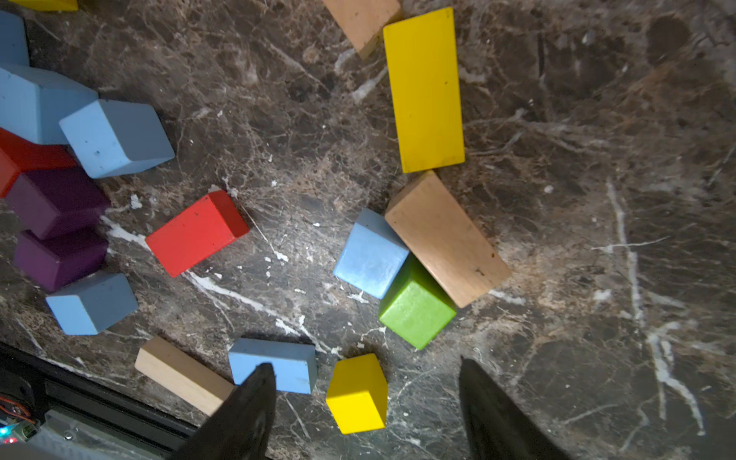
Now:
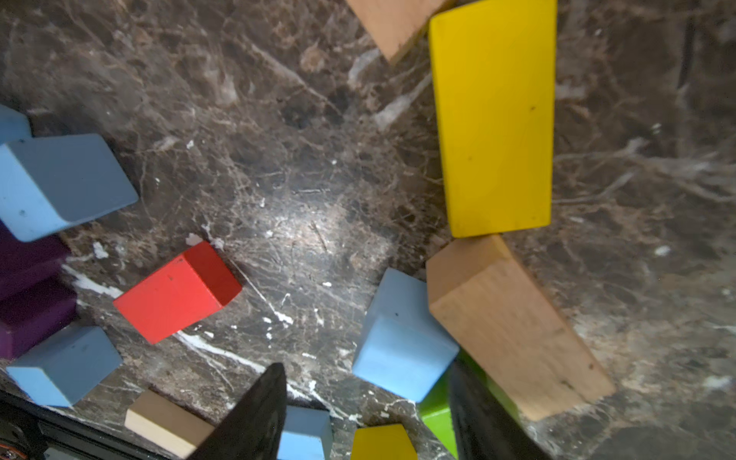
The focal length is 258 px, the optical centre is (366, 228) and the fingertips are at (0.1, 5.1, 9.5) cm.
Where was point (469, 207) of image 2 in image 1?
[412, 149]
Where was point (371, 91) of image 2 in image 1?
[349, 76]
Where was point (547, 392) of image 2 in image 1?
[467, 280]
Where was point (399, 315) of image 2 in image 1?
[368, 226]
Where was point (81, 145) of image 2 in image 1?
[138, 110]
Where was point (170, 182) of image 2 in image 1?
[201, 143]
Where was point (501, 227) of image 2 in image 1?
[433, 164]
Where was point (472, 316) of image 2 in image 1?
[412, 219]
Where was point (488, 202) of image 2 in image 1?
[423, 146]
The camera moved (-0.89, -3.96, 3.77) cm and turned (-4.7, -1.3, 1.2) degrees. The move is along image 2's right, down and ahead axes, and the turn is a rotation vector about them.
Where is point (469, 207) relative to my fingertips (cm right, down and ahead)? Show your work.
Match in image 1: (412, 149)
Lens distortion: small
With the camera's turn undone = (412, 149) rotated by (4.7, 1.3, -1.2) degrees = (418, 124)
Shift in y = 124 − 207 = -83 px
Pixels from centre = 124 − 228 = -104 px
Depth = (focal length × move down − pixels from centre × move ahead) / shift = (258 × (-3.96) − (-104) × 3.77) / (-83) = (-1021.68 − (-392.08)) / (-83) = -629.6 / (-83) = 7.6 cm
Right of the camera = (x − centre x) × depth / focal length = (469 − 366) × 7.6 / 258 = 3.0 cm
Down from the camera = (y − centre y) × depth / focal length = (207 − 228) × 7.6 / 258 = -0.6 cm
Offset = (right, down, depth) − fingertips = (3.0, -0.6, 7.6) − (0.1, 5.1, 9.5) = (2.9, -5.7, -1.9) cm
Between the fingers? no
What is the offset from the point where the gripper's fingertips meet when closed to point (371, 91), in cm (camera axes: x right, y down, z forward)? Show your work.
Match in image 1: (349, 76)
Lens distortion: small, but non-square pixels can throw off triangulation
Depth ≈ 8.9 cm
Right of the camera ≈ 0.2 cm
Down from the camera ≈ -4.4 cm
Offset = (right, down, depth) − fingertips = (0.2, -4.4, 8.9) − (0.1, 5.1, 9.5) = (0.1, -9.5, -0.6) cm
Between the fingers? no
